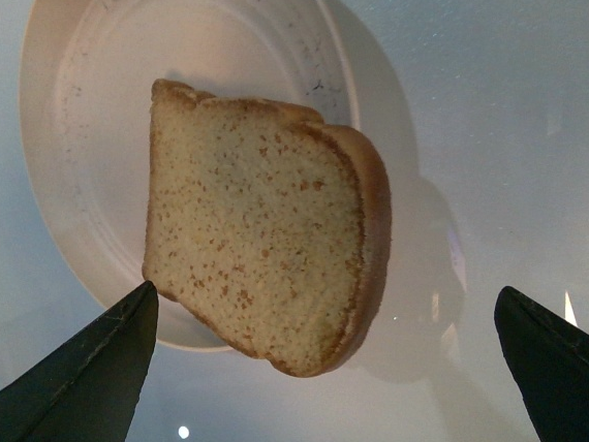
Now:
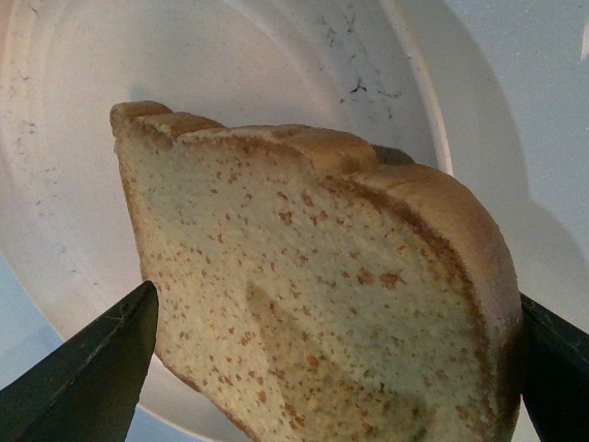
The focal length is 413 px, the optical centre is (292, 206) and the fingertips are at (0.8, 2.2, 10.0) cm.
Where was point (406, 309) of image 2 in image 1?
[324, 202]
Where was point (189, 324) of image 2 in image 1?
[179, 243]
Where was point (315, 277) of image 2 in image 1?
[275, 190]
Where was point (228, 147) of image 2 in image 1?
[234, 107]
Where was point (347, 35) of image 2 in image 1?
[315, 52]
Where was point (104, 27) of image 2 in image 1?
[155, 26]
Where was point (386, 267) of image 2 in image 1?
[316, 176]
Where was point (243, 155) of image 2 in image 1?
[243, 112]
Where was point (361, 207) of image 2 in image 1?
[307, 140]
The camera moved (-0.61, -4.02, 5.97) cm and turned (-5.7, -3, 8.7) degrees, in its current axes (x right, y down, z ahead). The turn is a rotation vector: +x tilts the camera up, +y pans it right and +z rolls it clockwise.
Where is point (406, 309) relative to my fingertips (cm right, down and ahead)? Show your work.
In image 1: (324, 202)
Lens distortion: small
With the camera's turn undone = (324, 202) rotated by (5.7, 3, -8.7) degrees = (342, 154)
Shift in y = 154 - 309 = -155 px
Pixels from centre = 154 - 206 = -52 px
Depth = (focal length * move down - pixels from centre * move ahead) / shift = (413 * (-4.02) - (-52) * 5.97) / (-155) = (-1660.26 - (-310.44)) / (-155) = -1349.82 / (-155) = 8.7 cm
Right of the camera = (x - centre x) * depth / focal length = (406 - 292) * 8.7 / 413 = 2.4 cm
Down from the camera = (y - centre y) * depth / focal length = (309 - 206) * 8.7 / 413 = 2.2 cm
From the fingertips = (right, down, depth) - fingertips = (2.4, 2.2, 8.7) - (0.8, 2.2, 10.0) = (1.6, 0.0, -1.3) cm
Between the fingers? yes
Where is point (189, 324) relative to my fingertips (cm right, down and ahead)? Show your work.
In image 1: (179, 243)
Lens distortion: small
With the camera's turn undone = (179, 243) rotated by (5.7, 3, -8.7) degrees = (206, 216)
Shift in y = 216 - 324 = -108 px
Pixels from centre = 216 - 206 = 10 px
Depth = (focal length * move down - pixels from centre * move ahead) / shift = (413 * (-4.02) - 10 * 5.97) / (-108) = (-1660.26 - 59.7) / (-108) = -1719.96 / (-108) = 15.9 cm
Right of the camera = (x - centre x) * depth / focal length = (189 - 292) * 15.9 / 413 = -4.0 cm
Down from the camera = (y - centre y) * depth / focal length = (324 - 206) * 15.9 / 413 = 4.5 cm
From the fingertips = (right, down, depth) - fingertips = (-4.0, 4.5, 15.9) - (0.8, 2.2, 10.0) = (-4.8, 2.3, 5.9) cm
Between the fingers? no
